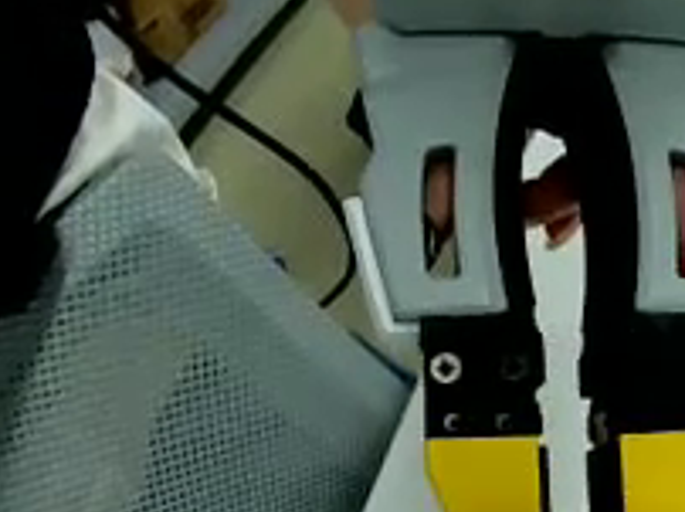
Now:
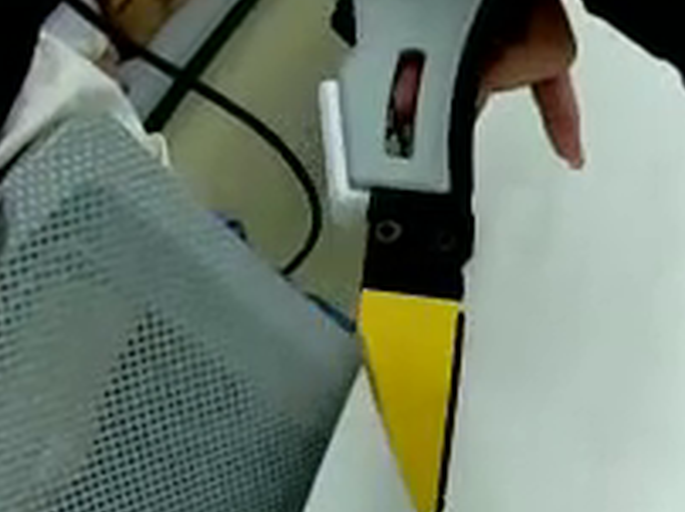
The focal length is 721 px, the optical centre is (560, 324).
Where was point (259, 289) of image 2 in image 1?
[309, 329]
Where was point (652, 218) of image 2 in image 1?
hidden
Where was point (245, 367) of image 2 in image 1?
[294, 406]
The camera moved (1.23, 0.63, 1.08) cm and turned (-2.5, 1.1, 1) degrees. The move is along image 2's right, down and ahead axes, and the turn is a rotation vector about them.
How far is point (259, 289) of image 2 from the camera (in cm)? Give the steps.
Same point in image 1: (309, 329)
Lens distortion: too large to triangulate
Depth ~ 26.7 cm
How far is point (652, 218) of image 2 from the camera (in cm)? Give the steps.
Same point in image 1: hidden, so can't triangulate
Depth ~ 32.7 cm
